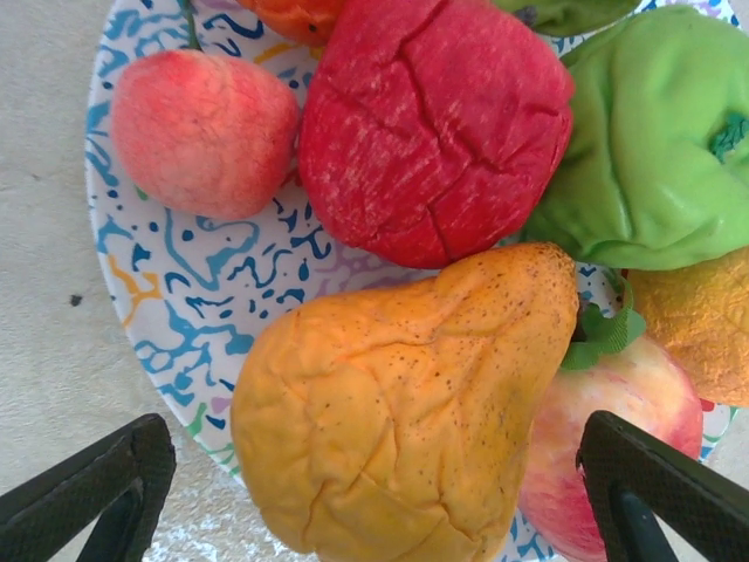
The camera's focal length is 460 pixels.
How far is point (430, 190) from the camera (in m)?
0.091
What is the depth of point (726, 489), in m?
0.063
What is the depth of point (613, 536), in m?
0.082
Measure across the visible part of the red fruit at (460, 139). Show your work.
True size ≈ 5.6 cm
Opposite edges: (312, 84), (552, 174)
Apparent size = √((552 - 312)² + (174 - 84)²) = 256 px
